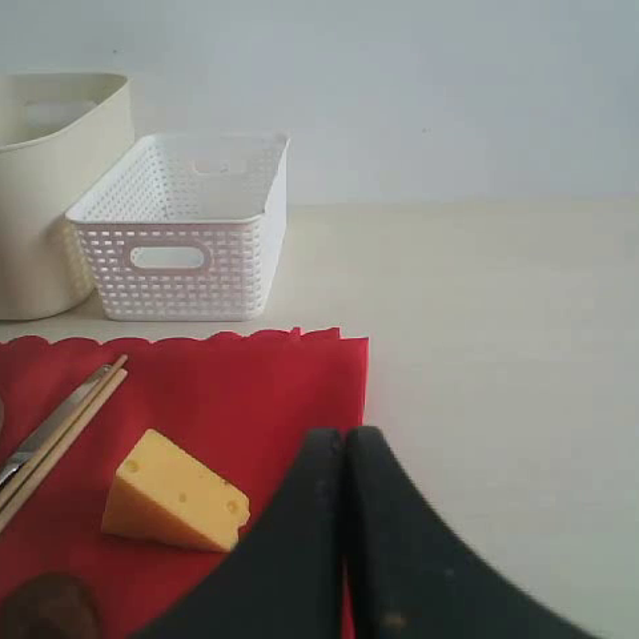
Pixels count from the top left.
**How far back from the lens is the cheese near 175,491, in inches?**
12.9 inches.

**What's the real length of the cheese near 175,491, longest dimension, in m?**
0.073 metres.

